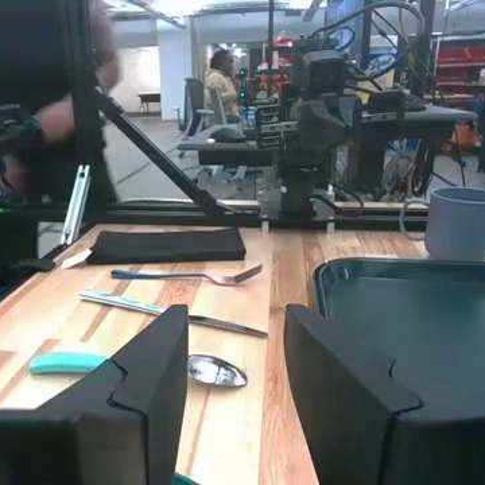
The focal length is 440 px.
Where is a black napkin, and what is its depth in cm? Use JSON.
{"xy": [121, 248], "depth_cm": 65.0}
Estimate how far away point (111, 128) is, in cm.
77.2
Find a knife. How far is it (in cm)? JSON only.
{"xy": [101, 297], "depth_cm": 51.0}
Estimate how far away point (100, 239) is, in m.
0.692
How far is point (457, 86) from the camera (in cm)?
425.1
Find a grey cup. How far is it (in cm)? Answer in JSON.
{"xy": [466, 209], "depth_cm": 54.8}
